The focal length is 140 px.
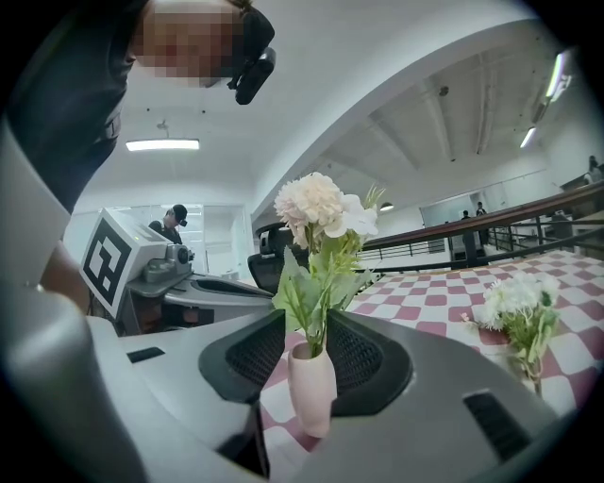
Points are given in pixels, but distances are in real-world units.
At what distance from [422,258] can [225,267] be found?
23.693 ft

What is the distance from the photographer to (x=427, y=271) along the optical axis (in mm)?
720

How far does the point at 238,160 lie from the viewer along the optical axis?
10.209 feet

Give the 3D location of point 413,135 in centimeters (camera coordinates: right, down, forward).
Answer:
(283.1, -265.0, 254.1)

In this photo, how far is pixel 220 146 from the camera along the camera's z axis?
259.2cm

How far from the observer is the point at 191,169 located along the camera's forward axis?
105.62 inches

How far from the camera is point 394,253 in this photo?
18.498 ft

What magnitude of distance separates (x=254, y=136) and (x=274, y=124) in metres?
0.542

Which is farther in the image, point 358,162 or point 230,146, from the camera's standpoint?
point 358,162

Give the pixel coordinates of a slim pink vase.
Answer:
(311, 389)

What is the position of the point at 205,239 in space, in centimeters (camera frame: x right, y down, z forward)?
(-240.9, -2.0, 314.9)

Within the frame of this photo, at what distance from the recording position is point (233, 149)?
2778 mm

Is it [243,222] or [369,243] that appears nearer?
[369,243]

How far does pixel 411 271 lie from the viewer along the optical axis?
0.793 metres

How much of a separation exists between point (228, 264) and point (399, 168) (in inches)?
244.48

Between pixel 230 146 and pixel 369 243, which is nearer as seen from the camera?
pixel 369 243

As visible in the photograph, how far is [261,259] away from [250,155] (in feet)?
10.818

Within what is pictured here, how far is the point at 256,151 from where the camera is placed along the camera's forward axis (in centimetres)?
301.0
